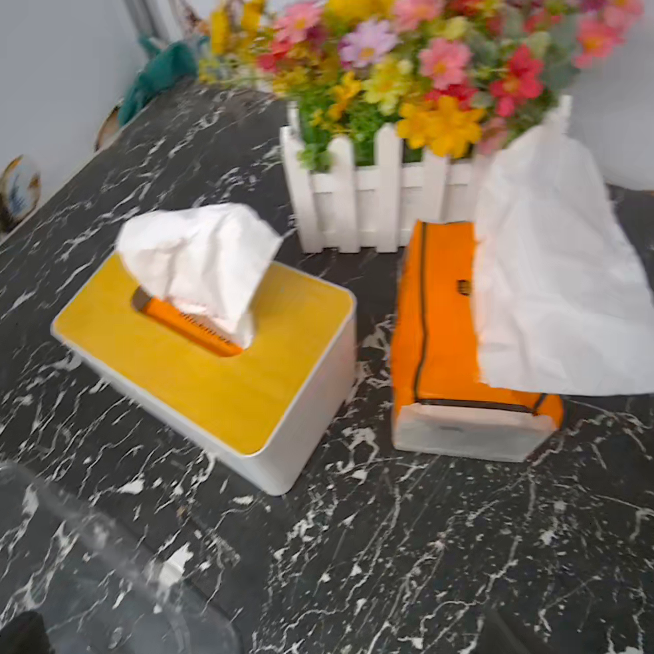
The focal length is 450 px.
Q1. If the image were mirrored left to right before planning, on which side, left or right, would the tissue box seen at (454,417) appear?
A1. Left

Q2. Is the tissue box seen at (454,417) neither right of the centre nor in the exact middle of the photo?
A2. No

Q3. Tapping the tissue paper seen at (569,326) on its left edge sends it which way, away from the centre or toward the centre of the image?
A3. Away from the centre

